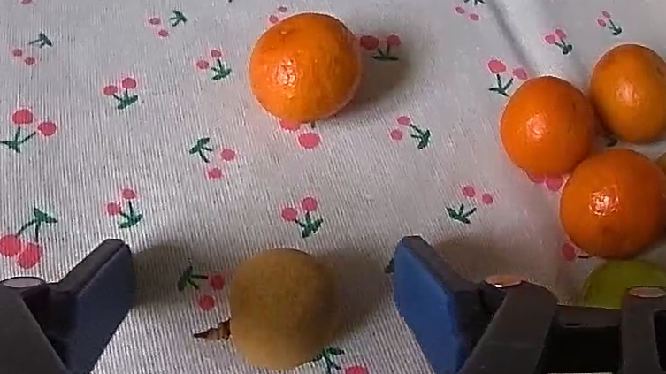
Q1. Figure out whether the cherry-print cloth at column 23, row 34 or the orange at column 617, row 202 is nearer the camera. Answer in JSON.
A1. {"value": "orange"}

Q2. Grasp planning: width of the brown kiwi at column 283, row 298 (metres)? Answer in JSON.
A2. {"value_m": 0.024}

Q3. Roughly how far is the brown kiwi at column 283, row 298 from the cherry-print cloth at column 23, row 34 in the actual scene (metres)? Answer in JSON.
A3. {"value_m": 0.129}

